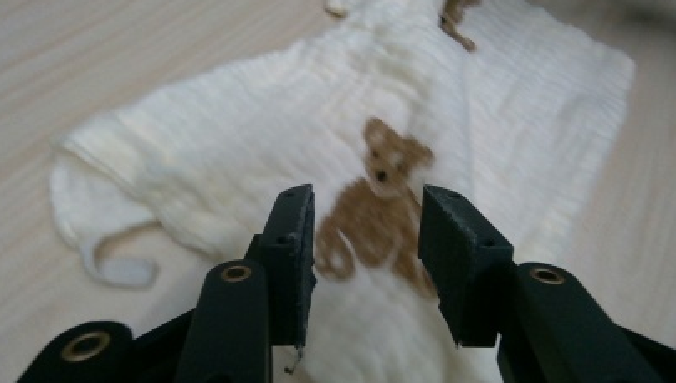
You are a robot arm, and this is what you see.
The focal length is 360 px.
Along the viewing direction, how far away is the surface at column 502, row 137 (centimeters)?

19.7 centimeters

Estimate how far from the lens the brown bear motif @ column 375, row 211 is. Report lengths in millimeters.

167 millimeters

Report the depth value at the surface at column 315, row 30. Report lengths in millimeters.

216 millimeters

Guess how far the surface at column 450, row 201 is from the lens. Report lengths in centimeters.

9.2 centimeters

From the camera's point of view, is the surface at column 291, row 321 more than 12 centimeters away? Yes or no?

No

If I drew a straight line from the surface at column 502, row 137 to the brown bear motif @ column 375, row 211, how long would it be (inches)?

3.4 inches

